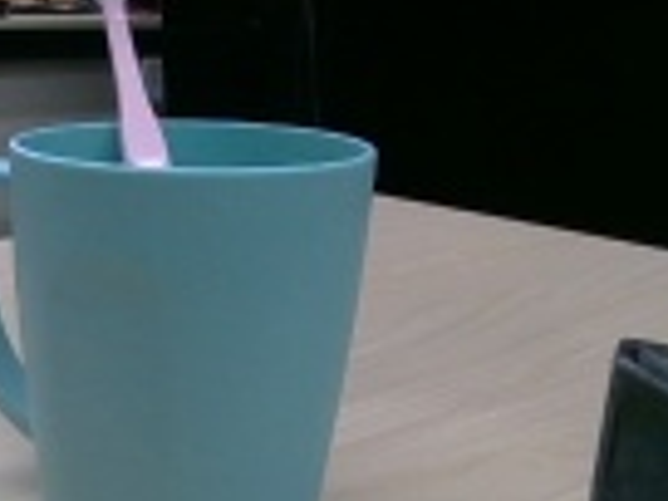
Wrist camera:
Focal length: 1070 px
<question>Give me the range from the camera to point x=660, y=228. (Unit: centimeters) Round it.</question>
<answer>roughly 137cm</answer>
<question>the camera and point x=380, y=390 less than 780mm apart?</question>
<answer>yes</answer>
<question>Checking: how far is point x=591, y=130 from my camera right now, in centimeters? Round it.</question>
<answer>roughly 142cm</answer>
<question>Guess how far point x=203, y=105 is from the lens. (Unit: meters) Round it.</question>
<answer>roughly 1.49m</answer>
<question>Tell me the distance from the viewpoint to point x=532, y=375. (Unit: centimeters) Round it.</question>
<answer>roughly 42cm</answer>
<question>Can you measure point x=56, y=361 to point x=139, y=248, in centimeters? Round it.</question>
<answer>roughly 4cm</answer>
